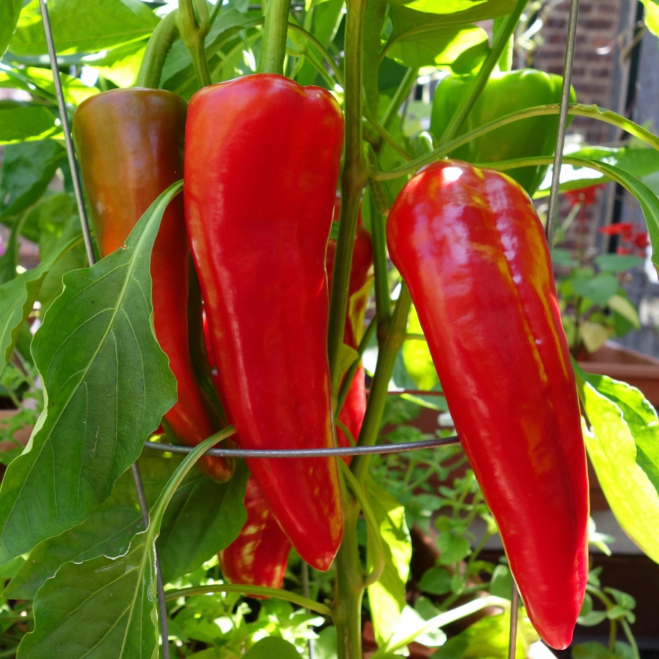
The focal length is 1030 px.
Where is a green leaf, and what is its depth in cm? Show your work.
Location: (121, 520)
Edge pixels: (6, 587), (244, 492)
Apparent size = √((244 − 6)² + (587 − 492)²) = 256 px
True size ≈ 10.1 cm
Depth = focal length × true size / apparent size = 1030 × 10.1 / 256 = 40.6 cm
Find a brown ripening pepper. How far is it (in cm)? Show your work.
Location: (121, 198)
Edge pixels: (115, 90), (213, 478)
Apparent size = √((213 − 115)² + (478 − 90)²) = 400 px
True size ≈ 14.6 cm
Depth = focal length × true size / apparent size = 1030 × 14.6 / 400 = 37.6 cm
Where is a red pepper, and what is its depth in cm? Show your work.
Location: (271, 283)
Edge pixels: (247, 77), (310, 564)
Apparent size = √((310 − 247)² + (564 − 77)²) = 491 px
True size ≈ 17.0 cm
Depth = focal length × true size / apparent size = 1030 × 17.0 / 491 = 35.7 cm
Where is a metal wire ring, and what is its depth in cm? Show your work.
Location: (313, 450)
Edge pixels: (144, 445), (458, 443)
Apparent size = √((458 − 144)² + (445 − 443)²) = 314 px
True size ≈ 10.8 cm
Depth = focal length × true size / apparent size = 1030 × 10.8 / 314 = 35.4 cm
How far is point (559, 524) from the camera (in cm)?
34.5
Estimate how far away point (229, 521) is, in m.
0.404
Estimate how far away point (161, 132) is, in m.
0.371
